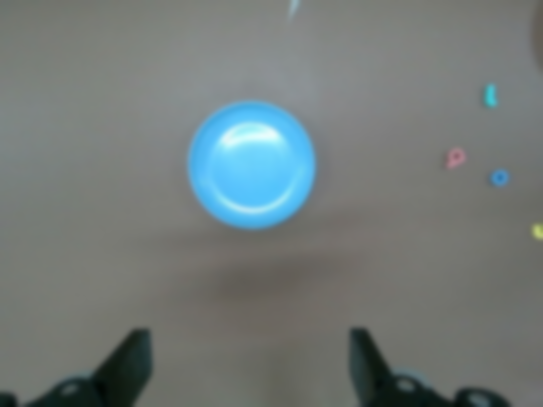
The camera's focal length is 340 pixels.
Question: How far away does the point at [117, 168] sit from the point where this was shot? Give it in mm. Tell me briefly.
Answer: Close to 546 millimeters.

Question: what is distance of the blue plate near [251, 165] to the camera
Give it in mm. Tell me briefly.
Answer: It's 543 millimeters away.

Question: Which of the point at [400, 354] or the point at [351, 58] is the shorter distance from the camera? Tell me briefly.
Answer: The point at [351, 58] is closer to the camera.

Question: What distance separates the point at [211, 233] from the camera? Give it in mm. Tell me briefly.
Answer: Depth: 567 millimeters.

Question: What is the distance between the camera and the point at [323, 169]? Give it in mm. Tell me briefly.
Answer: Depth: 556 millimeters.

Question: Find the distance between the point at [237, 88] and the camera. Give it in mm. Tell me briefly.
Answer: About 532 millimeters.

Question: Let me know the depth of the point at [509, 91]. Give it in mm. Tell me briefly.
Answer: The camera is 545 millimeters from the point at [509, 91].

